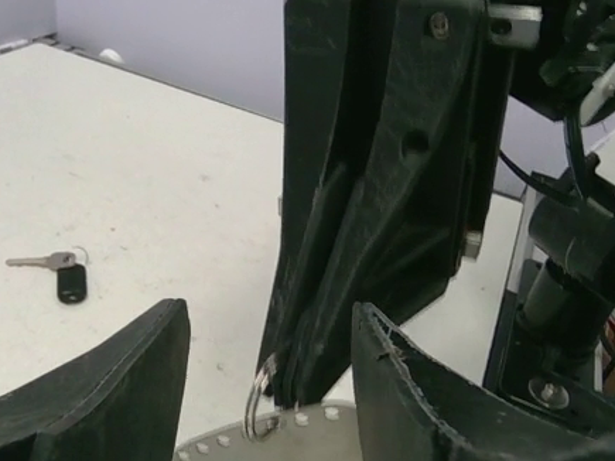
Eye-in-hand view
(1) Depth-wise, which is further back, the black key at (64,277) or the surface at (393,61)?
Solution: The black key at (64,277) is farther.
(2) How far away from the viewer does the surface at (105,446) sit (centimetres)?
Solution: 8.3 cm or so.
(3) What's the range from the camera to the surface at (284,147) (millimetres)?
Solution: Maybe 190 mm.
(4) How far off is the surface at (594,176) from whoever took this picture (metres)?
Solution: Somewhere near 0.430 m.
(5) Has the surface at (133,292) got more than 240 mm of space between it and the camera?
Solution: yes
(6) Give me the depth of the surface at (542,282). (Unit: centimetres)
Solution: It's 48.8 cm away.
